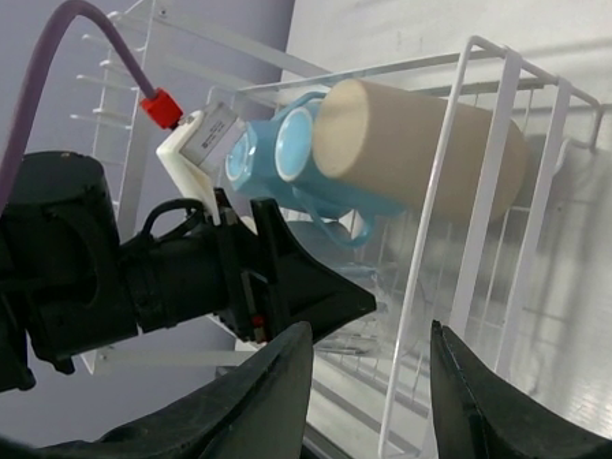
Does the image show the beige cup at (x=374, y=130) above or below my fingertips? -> above
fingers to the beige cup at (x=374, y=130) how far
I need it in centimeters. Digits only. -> 18.1
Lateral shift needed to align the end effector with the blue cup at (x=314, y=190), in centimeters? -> left: 5.3
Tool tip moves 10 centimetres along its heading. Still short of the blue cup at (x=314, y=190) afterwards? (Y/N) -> Y
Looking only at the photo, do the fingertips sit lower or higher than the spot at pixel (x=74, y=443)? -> higher
